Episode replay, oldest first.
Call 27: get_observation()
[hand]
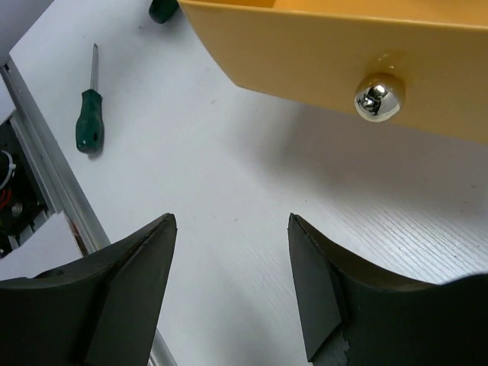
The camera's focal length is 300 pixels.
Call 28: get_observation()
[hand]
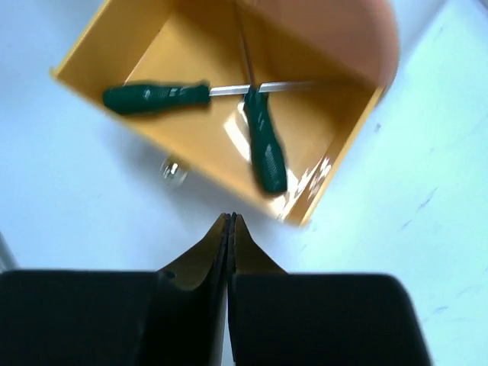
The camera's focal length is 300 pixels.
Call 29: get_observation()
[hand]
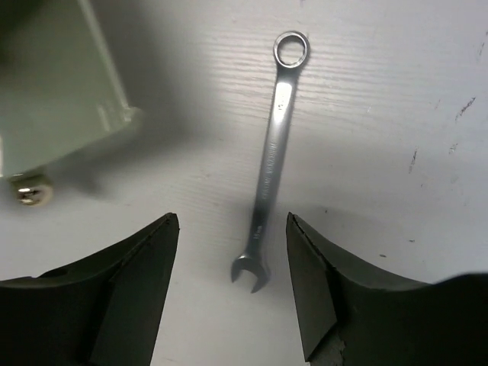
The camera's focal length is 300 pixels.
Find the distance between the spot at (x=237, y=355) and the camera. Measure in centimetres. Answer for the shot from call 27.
approx. 26.5cm
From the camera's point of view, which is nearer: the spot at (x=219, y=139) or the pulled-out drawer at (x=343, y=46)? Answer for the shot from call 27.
the pulled-out drawer at (x=343, y=46)
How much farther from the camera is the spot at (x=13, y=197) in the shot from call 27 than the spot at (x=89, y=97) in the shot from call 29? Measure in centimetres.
19.3cm
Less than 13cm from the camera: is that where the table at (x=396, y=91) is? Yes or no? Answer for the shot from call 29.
no
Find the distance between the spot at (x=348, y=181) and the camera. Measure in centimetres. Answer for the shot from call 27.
approx. 27.0cm
